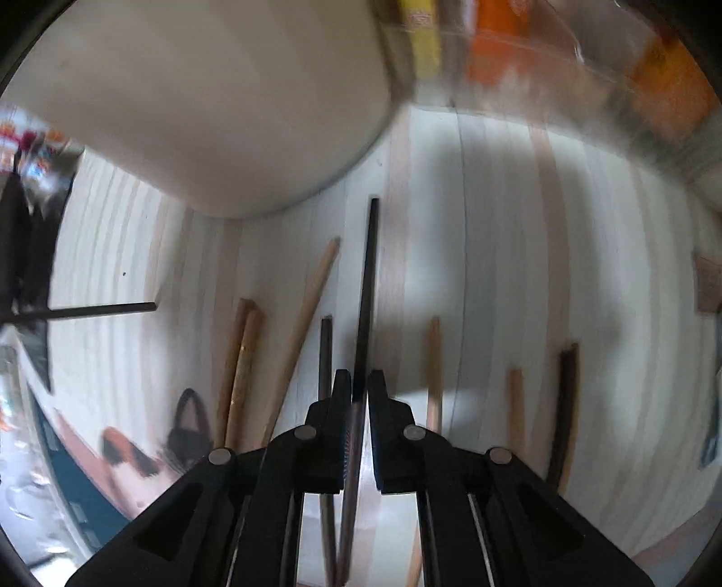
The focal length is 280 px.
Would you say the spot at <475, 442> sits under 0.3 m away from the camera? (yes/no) Yes
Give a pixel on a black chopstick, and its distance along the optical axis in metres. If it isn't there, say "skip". <368, 289>, 0.133 m
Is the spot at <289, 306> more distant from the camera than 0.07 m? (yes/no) Yes
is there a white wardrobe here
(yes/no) No
